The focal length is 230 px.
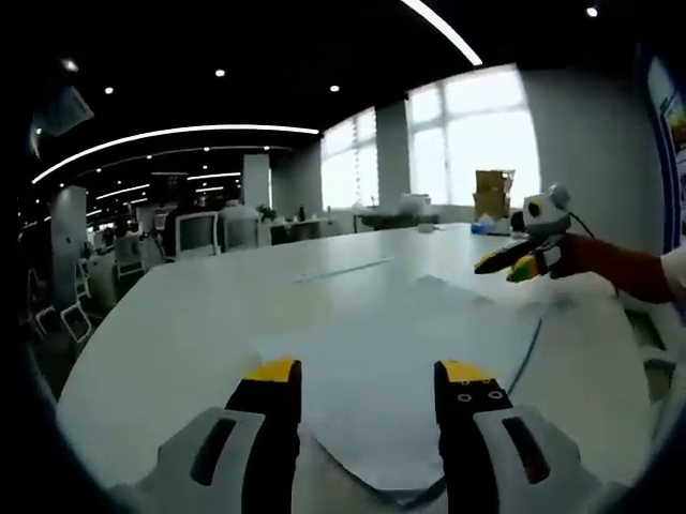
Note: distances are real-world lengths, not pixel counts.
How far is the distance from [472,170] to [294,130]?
10.788 ft

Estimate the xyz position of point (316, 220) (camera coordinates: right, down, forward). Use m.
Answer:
(-0.722, -0.579, 3.410)

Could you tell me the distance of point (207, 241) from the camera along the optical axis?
168.8 centimetres

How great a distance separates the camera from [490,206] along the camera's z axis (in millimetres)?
1468

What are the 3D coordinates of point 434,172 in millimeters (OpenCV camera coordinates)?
(927, -1104, 2705)

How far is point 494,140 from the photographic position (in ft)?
6.543

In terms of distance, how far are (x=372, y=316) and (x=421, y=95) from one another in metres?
3.382

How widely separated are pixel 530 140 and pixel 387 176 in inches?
83.73

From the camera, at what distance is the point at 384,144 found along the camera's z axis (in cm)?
320.3

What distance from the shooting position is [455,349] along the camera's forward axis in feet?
0.679

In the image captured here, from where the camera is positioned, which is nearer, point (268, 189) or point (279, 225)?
point (279, 225)

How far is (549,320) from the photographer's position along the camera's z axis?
0.223 m

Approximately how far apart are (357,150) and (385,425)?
4157mm

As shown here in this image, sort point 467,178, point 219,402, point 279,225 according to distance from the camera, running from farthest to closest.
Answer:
point 279,225 → point 467,178 → point 219,402

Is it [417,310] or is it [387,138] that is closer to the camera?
[417,310]

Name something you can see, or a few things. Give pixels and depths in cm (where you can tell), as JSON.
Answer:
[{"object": "white table", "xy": [172, 332]}, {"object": "cardboard box", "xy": [493, 193], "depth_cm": 142.7}, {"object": "dark cable", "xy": [527, 359]}]

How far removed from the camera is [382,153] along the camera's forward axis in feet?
10.738

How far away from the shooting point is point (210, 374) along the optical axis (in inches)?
6.39
